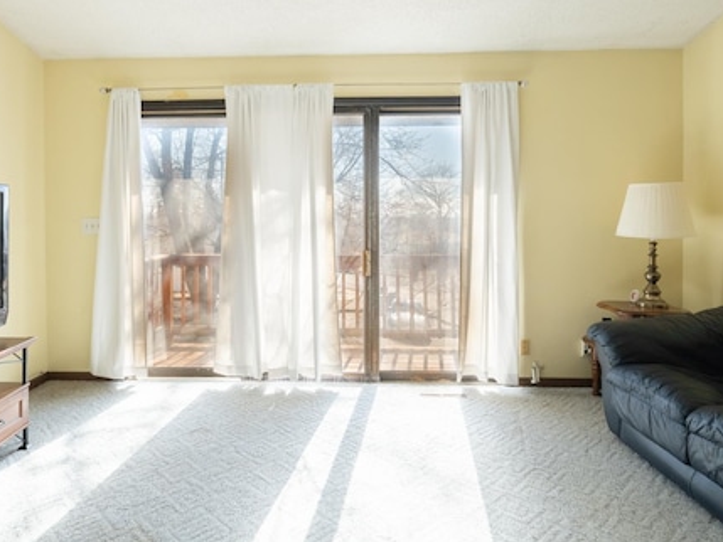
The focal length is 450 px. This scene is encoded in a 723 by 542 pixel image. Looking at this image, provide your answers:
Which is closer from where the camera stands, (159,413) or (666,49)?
(159,413)

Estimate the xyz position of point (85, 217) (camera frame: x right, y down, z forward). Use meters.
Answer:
(-2.14, -0.41, 3.19)

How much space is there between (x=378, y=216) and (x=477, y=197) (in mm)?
731

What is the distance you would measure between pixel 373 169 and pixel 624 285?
2.03 m

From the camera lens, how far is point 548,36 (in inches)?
121

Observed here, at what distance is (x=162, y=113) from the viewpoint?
125 inches

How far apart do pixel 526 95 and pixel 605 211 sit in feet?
3.40

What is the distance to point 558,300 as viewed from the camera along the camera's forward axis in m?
3.52

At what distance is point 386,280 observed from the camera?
351 cm

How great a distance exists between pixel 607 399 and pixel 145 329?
3047 mm

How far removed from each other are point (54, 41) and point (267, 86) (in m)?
1.53

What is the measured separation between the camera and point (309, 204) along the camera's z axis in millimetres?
3231

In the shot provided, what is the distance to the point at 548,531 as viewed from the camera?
1961mm

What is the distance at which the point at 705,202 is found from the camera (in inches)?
129

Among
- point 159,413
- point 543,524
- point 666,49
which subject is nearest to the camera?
point 543,524

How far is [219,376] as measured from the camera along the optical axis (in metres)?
3.43

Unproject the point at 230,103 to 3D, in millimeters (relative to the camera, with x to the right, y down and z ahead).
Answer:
(-996, -1262, 3131)

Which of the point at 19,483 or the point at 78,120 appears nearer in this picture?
the point at 19,483

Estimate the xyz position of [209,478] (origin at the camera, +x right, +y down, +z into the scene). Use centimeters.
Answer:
(-74, 98, 216)

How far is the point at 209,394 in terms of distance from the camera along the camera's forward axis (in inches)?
123

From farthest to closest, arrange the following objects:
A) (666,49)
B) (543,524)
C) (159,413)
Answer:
(666,49) > (159,413) > (543,524)

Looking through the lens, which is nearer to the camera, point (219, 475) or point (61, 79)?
point (219, 475)

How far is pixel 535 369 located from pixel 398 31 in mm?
2596
